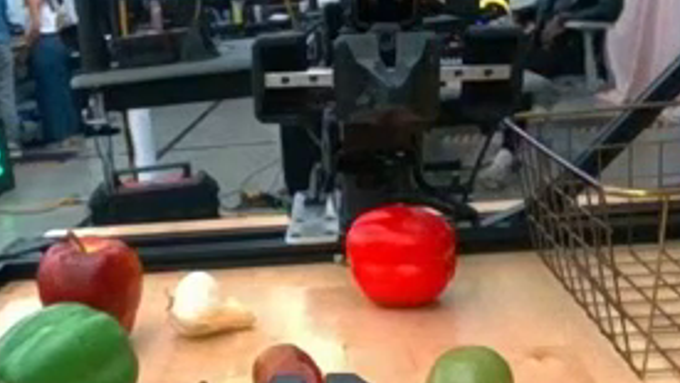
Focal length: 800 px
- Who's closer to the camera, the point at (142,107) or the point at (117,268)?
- That would be the point at (117,268).
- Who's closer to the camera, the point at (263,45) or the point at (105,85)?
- That would be the point at (263,45).
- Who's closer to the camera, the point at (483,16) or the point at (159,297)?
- That would be the point at (483,16).
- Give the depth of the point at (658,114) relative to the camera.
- Depth: 84.9 cm.
